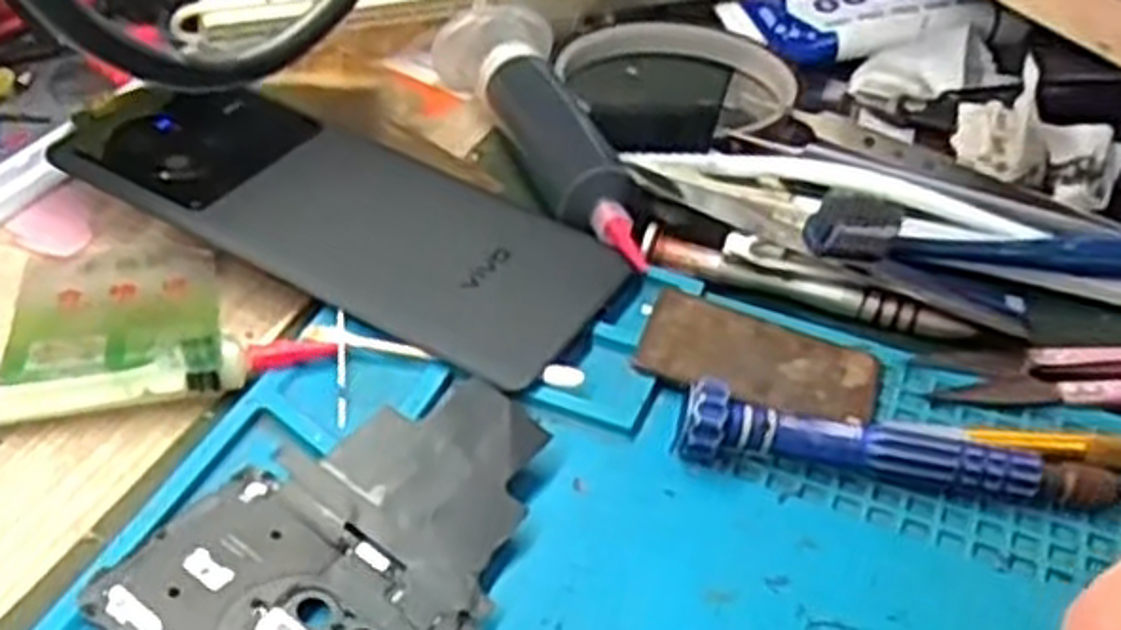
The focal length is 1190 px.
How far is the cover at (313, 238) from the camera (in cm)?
34.4
